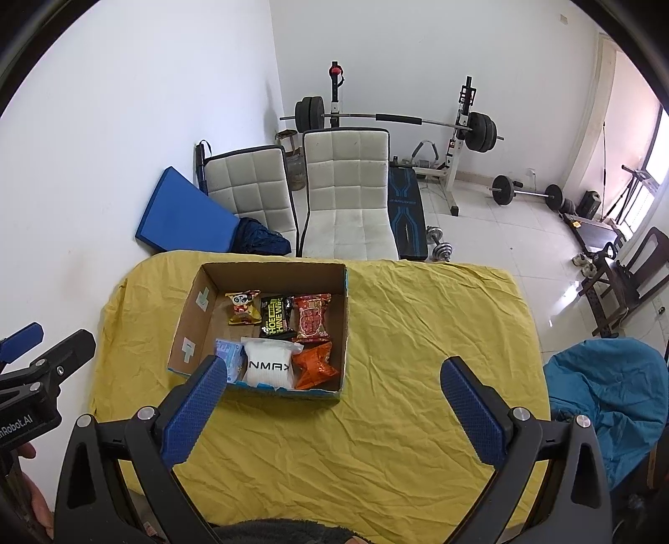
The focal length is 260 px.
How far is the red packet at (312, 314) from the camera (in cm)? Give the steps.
Real size ~ 10.2 cm
Edge pixels: (311, 294), (314, 341)
Size in pixels = sqrt((314 - 311)**2 + (341 - 294)**2) = 47 px
Distance = focal length * real size / size in pixels = 260 * 10.2 / 47 = 56.4 cm
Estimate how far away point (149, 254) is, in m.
0.732
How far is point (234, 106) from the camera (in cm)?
110.7
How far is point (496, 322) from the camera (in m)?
0.526
